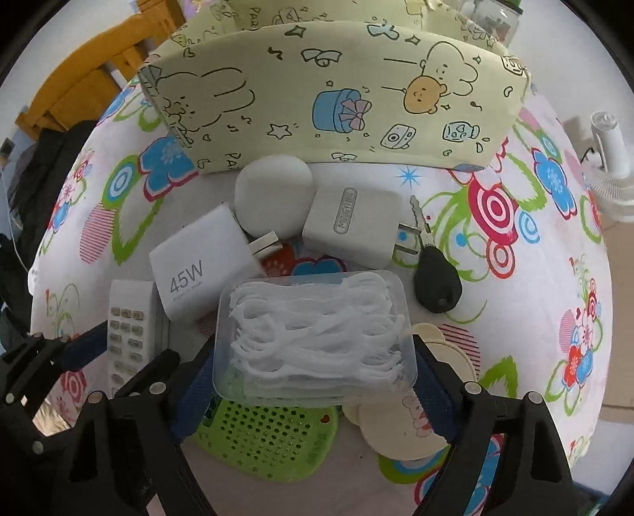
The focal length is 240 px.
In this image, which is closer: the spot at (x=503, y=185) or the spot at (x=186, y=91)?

the spot at (x=186, y=91)

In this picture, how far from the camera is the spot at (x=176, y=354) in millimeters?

126mm

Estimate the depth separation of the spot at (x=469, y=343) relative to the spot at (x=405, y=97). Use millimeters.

36mm

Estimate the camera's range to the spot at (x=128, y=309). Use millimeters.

114mm

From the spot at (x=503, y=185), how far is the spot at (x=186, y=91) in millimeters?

227mm

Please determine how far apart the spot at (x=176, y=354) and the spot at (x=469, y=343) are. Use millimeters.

180mm

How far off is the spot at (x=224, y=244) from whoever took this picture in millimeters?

116mm

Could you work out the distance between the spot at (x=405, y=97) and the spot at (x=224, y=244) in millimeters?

115mm

